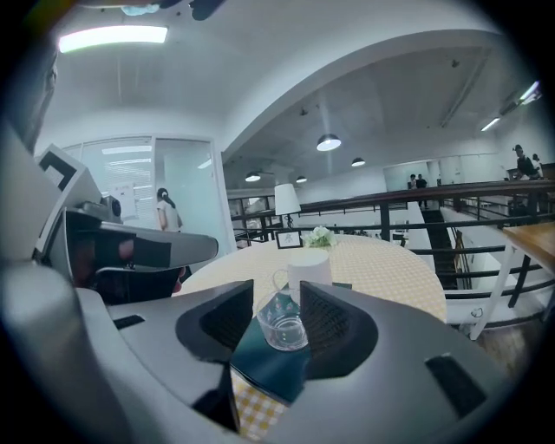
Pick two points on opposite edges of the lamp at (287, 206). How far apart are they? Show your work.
Physical size: about 14.2 cm
Edges: (275, 206), (299, 206)
Apparent size = 299 - 275 = 24 px
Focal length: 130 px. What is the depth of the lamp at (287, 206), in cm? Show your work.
Distance from the camera = focal length * physical size / apparent size = 130 * 14.2 / 24 = 76.9 cm
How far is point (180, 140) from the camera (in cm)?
159.3
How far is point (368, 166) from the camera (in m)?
4.210
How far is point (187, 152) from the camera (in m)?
1.717
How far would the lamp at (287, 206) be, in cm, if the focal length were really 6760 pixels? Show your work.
Distance from the camera = focal length * physical size / apparent size = 6760 * 14.2 / 24 = 3999.7 cm
